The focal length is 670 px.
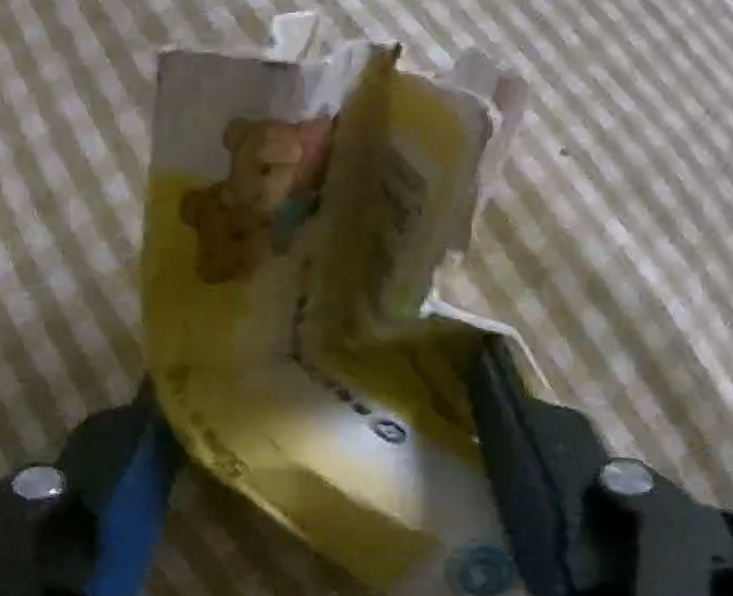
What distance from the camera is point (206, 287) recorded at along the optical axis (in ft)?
0.306

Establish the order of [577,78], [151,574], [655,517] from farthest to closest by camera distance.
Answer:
[577,78], [151,574], [655,517]

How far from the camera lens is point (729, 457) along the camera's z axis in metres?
0.145

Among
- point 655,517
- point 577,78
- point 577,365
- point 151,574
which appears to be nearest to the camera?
point 655,517

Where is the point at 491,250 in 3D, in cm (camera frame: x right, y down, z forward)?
(2.8, -1.0, 14.7)

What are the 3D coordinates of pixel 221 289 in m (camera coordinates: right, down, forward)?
(-0.020, -0.001, 0.093)

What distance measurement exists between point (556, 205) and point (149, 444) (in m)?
0.106

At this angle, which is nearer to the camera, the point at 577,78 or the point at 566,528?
the point at 566,528

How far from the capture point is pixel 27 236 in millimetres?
128

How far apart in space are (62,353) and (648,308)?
0.428 feet

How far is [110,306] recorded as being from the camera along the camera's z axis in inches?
5.04

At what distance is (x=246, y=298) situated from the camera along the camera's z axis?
95 millimetres

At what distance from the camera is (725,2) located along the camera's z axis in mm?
184

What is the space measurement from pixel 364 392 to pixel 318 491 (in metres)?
0.019

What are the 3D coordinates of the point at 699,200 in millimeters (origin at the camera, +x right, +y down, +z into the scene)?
(89, -23, 161)

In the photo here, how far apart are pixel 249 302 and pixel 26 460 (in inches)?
2.50

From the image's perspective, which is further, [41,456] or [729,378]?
[729,378]

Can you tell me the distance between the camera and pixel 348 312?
10.8cm

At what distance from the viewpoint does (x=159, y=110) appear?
3.29 inches

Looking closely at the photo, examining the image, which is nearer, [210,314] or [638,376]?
[210,314]

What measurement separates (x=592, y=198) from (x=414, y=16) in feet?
0.209

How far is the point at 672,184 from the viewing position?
0.161 m
